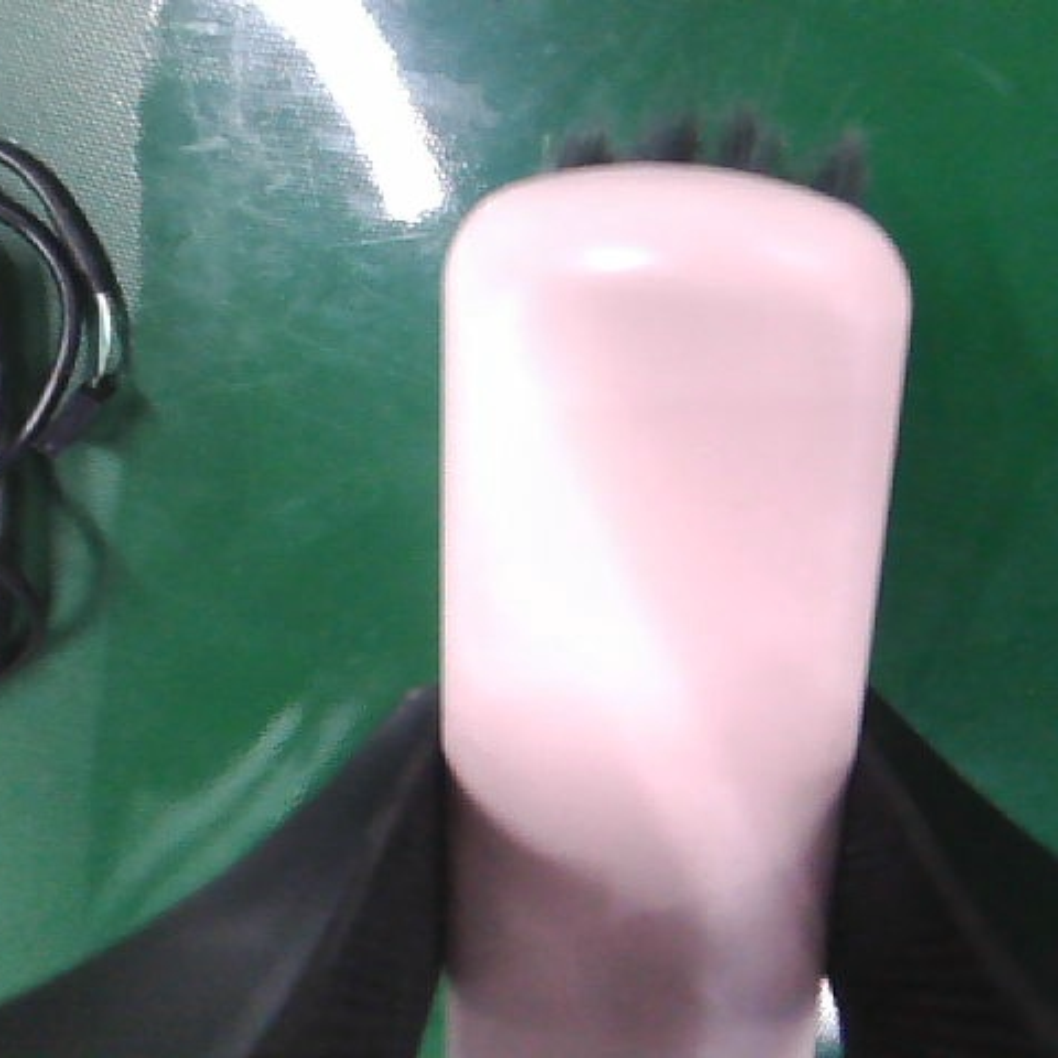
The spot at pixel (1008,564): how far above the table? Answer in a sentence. It's 0.0 centimetres up.
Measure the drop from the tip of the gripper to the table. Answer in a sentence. The tips are 10.4 centimetres up.
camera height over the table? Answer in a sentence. It's 21.1 centimetres up.
